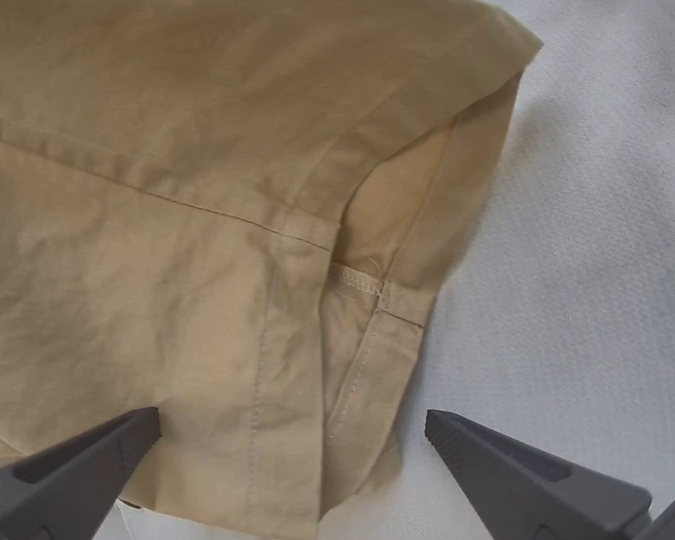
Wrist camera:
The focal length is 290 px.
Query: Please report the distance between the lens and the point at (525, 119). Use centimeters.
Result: About 9.5 cm
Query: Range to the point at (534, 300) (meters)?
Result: About 0.088 m
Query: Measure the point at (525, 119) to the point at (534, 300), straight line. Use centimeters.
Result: About 6.8 cm
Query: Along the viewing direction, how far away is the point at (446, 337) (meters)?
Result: About 0.104 m
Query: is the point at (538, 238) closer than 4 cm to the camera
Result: No
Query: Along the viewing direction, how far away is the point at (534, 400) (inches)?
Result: About 3.2 in
